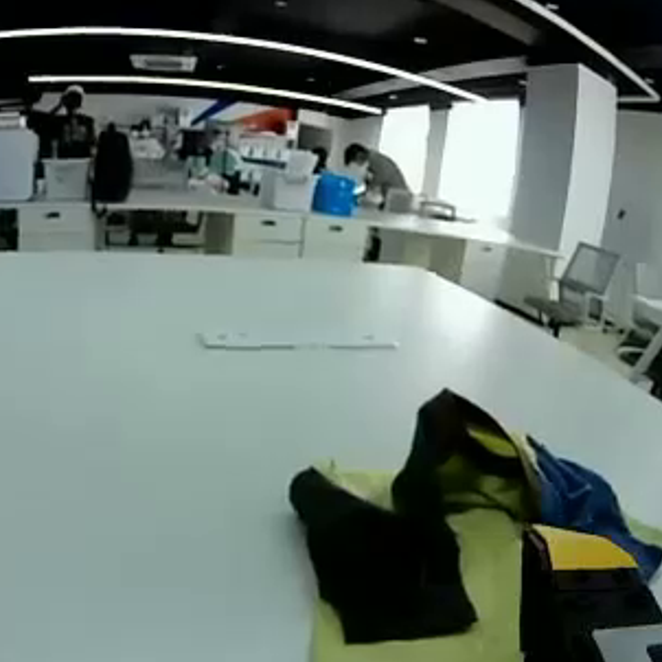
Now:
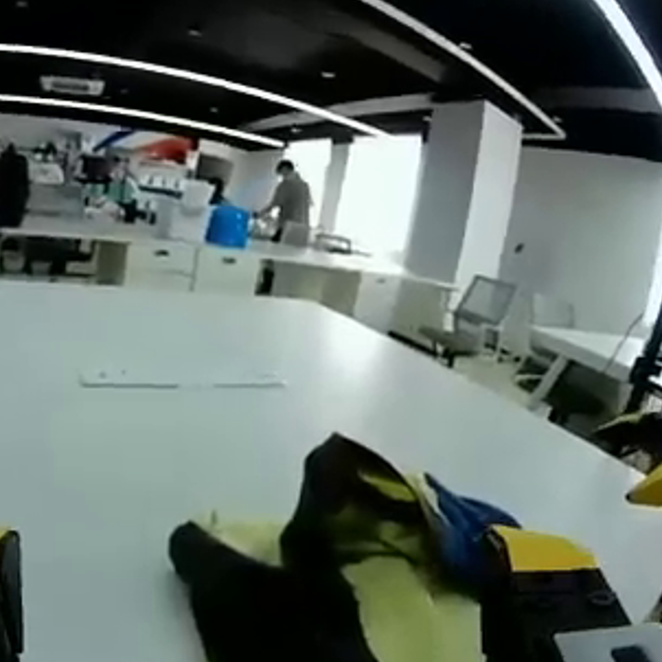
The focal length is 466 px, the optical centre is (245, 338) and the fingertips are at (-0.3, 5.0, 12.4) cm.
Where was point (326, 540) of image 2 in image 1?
[436, 488]
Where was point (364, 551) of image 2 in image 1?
[467, 502]
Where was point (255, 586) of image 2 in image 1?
[368, 529]
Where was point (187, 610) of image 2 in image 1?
[303, 548]
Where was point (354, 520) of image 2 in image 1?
[459, 472]
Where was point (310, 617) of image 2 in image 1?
[415, 559]
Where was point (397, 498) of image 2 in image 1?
[501, 454]
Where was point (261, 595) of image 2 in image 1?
[374, 537]
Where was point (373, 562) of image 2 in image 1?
[475, 513]
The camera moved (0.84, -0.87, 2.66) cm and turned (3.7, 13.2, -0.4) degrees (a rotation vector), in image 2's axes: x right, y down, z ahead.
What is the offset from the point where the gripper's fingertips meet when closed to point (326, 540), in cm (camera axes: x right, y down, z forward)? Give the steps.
Same point in image 1: (436, 488)
Lens distortion: large, but it has little effect on this depth
Without the rotation = (436, 488) rotated by (-3.7, -13.2, 0.4) degrees = (321, 512)
Shift in y = 512 - 540 = -28 px
Pixels from centre = 512 - 338 = 174 px
Depth = (focal length * move down - pixels from centre * move ahead) / shift = (466 * (-0.87) - 174 * 2.66) / (-28) = (-405.42 - 462.84) / (-28) = -868.26 / (-28) = 31.0 cm
Right of the camera ≈ 5.8 cm
Down from the camera ≈ 14.5 cm
Offset = (right, down, depth) - fingertips = (5.8, 14.5, 31.0) - (-0.3, 5.0, 12.4) = (6.1, 9.5, 18.6) cm
Would closing now pinch that exact spot? no
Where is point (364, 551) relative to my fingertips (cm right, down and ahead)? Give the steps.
Same point in image 1: (467, 502)
Lens distortion: large, but it has little effect on this depth
Without the rotation = (467, 502) rotated by (-3.7, -13.2, 0.4) degrees = (349, 524)
Shift in y = 524 - 551 = -27 px
Pixels from centre = 524 - 338 = 186 px
Depth = (focal length * move down - pixels from centre * move ahead) / shift = (466 * (-0.87) - 186 * 2.66) / (-27) = (-405.42 - 494.76) / (-27) = -900.18 / (-27) = 33.3 cm
Right of the camera ≈ 9.4 cm
Down from the camera ≈ 16.9 cm
Offset = (right, down, depth) - fingertips = (9.4, 16.9, 33.3) - (-0.3, 5.0, 12.4) = (9.7, 11.9, 20.9) cm
Would closing now pinch that exact spot? no
